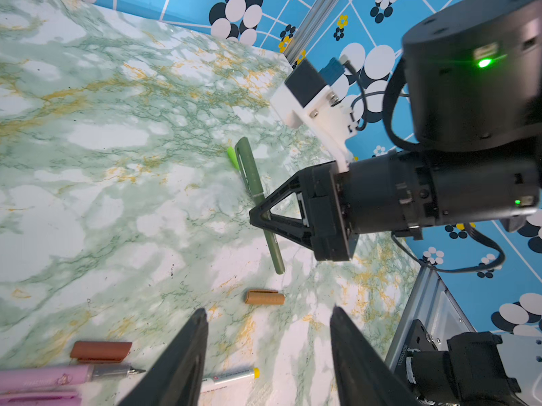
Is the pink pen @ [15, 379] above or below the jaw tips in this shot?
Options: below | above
below
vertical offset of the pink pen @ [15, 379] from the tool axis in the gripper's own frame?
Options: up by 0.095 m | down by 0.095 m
down by 0.095 m
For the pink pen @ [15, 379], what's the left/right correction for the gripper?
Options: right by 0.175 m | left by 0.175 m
left by 0.175 m
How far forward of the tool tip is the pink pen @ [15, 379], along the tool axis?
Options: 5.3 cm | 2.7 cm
2.7 cm
